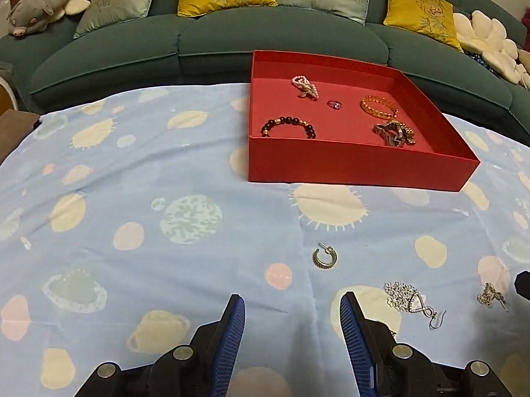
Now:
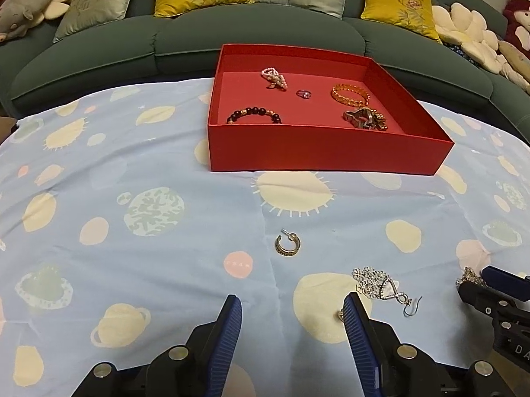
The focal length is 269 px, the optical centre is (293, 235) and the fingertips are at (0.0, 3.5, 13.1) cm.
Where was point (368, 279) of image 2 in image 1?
[398, 293]
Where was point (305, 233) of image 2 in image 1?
[341, 246]
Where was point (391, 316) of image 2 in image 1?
[416, 327]
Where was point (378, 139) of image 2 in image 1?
[408, 156]
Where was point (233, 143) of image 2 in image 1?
[271, 154]
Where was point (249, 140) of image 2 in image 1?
[286, 152]
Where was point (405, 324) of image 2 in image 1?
[429, 336]
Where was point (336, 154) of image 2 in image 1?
[370, 169]
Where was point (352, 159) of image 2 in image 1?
[383, 175]
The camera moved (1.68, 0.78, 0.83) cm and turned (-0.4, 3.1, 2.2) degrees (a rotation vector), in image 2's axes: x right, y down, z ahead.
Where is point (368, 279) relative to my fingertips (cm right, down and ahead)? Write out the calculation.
Match in image 1: (398, 293)
Lens distortion: too large to triangulate
Estimated depth ≈ 18.5 cm
Right of the camera ≈ 5.3 cm
Down from the camera ≈ 3.1 cm
Offset = (right, down, depth) - fingertips = (5.3, 3.1, 18.5) - (0.0, 3.5, 13.1) = (5.3, -0.4, 5.4) cm
Is that point where the fingertips would close? no
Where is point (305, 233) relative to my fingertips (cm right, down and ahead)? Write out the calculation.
Match in image 1: (341, 246)
Lens distortion: small
Without the rotation = (341, 246) rotated by (0.4, -3.1, -2.2) degrees = (326, 242)
Parallax in x = 326 - 305 = 21 px
Pixels from centre = 326 - 293 = 33 px
Depth = (focal length * move right - pixels from centre * move ahead) / parallax = (269 * 1.68 - 33 * 0.83) / 21 = (451.92 - 27.39) / 21 = 424.53 / 21 = 20.2 cm
Right of the camera = (x - centre x) * depth / focal length = (305 - 293) * 20.2 / 269 = 0.9 cm
Down from the camera = (y - centre y) * depth / focal length = (233 - 235) * 20.2 / 269 = -0.2 cm
Offset = (right, down, depth) - fingertips = (0.9, -0.2, 20.2) - (0.0, 3.5, 13.1) = (0.9, -3.7, 7.1) cm
Is that point where the fingertips would close? no
